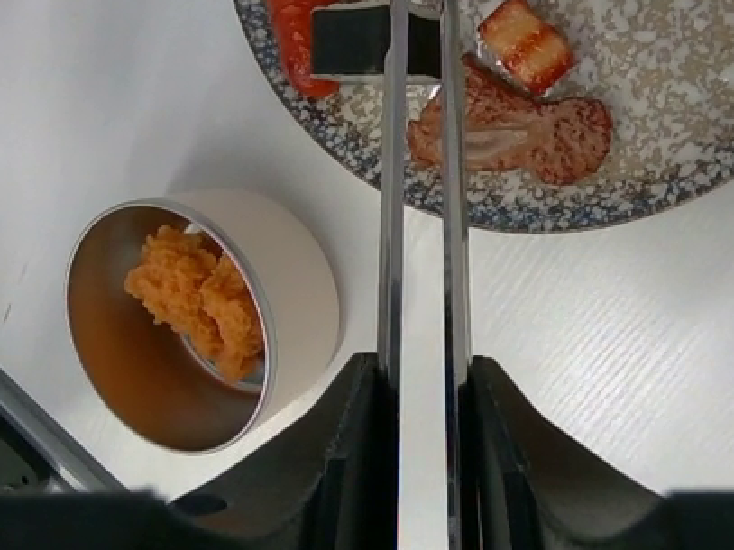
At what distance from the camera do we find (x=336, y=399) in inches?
4.52

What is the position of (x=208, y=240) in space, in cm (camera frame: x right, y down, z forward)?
(-7.7, -1.7, 35.5)

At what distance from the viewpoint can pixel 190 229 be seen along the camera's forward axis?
0.356 m

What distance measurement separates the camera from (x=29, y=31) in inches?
15.72

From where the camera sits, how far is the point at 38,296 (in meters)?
0.448

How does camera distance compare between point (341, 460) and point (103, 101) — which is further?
point (103, 101)

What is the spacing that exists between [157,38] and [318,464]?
1.048 feet

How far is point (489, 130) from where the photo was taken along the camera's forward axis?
0.875 ft

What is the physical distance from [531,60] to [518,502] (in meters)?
0.203

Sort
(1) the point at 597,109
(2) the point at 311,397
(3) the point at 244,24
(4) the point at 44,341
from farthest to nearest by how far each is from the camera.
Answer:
1. (4) the point at 44,341
2. (2) the point at 311,397
3. (3) the point at 244,24
4. (1) the point at 597,109

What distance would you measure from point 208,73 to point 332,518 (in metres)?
0.314

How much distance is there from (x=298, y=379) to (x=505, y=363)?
0.092 metres

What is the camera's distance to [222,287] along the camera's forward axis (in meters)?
0.324

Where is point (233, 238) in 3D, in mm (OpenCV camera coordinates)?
(-53, -15, 292)

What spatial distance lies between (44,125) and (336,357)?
0.215 metres

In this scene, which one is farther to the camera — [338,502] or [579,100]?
[579,100]

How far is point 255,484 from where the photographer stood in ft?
0.271

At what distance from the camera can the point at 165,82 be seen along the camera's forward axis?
1.190ft

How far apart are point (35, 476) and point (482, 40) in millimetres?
398

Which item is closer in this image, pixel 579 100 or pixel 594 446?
pixel 579 100

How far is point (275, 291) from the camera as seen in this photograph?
29.5 cm

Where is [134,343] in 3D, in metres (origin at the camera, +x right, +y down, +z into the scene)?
(-0.115, 0.034, 0.364)

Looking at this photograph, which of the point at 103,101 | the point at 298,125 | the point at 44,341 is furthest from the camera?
the point at 44,341
